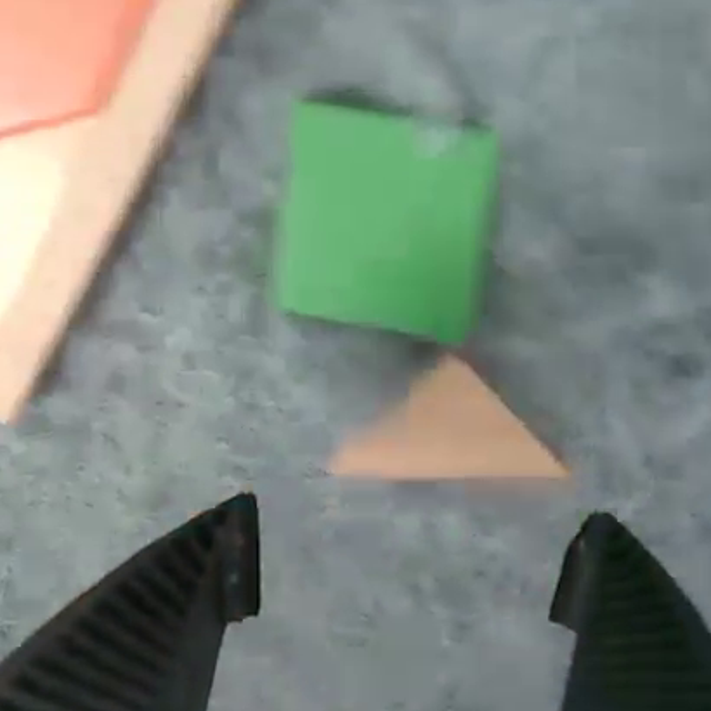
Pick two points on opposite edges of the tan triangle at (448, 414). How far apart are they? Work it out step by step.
Physical span: about 2.6 cm
Opposite edges: (448, 354), (448, 479)
Apparent span = 479 - 354 = 125 px
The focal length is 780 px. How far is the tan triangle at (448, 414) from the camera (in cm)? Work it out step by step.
Distance from the camera = focal length * physical span / apparent span = 780 * 2.6 / 125 = 16.2 cm
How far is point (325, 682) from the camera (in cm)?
19.2
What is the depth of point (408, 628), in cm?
18.4
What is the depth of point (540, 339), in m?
0.15
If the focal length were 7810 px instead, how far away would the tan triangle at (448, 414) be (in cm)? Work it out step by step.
Distance from the camera = focal length * physical span / apparent span = 7810 * 2.6 / 125 = 162.4 cm
